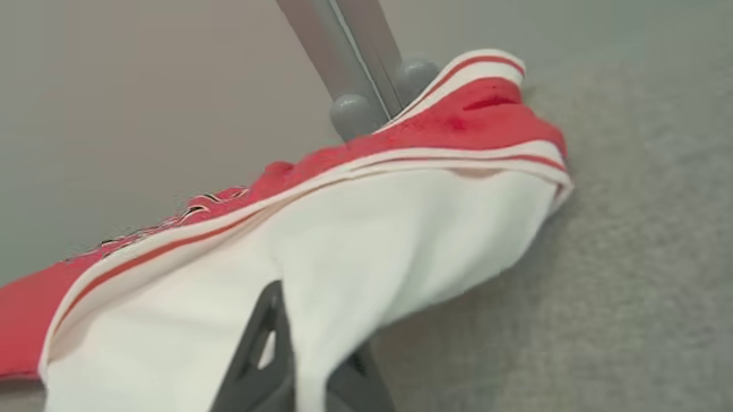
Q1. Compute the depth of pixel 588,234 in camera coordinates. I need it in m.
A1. 0.149 m

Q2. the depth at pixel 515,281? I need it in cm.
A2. 14.5 cm

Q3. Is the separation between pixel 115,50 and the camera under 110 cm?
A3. Yes

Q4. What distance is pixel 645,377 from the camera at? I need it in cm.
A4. 11.6 cm

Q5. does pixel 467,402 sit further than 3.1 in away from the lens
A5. Yes

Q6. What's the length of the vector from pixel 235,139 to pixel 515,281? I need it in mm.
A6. 471 mm

